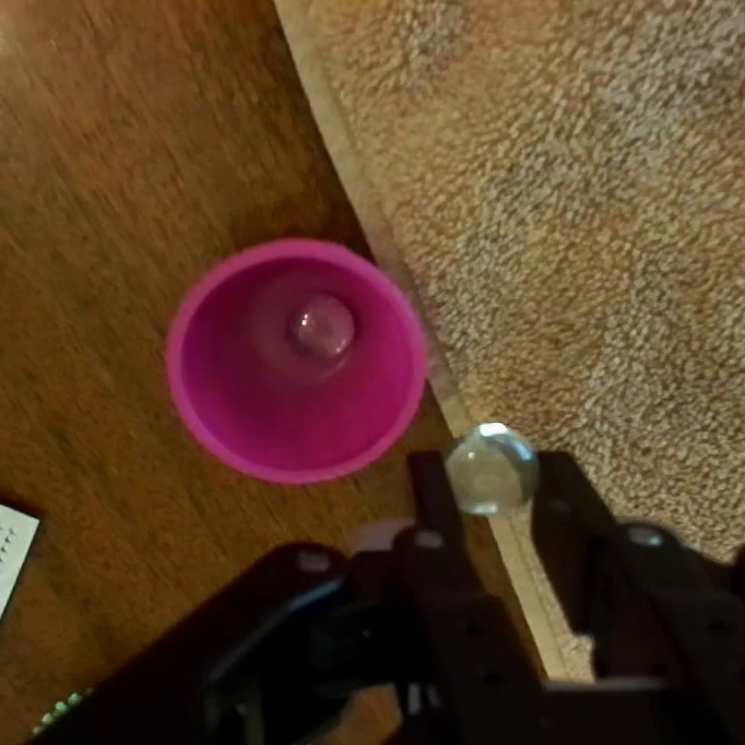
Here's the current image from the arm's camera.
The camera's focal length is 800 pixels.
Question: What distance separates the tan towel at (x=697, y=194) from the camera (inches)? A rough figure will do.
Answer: That's 8 in.

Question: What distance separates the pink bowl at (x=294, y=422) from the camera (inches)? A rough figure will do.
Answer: That's 9 in.

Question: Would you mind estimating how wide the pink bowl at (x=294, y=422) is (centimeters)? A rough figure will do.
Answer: Probably around 6 cm.

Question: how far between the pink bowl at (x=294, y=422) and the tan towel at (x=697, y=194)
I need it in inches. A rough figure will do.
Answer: Roughly 5 in in a straight line.

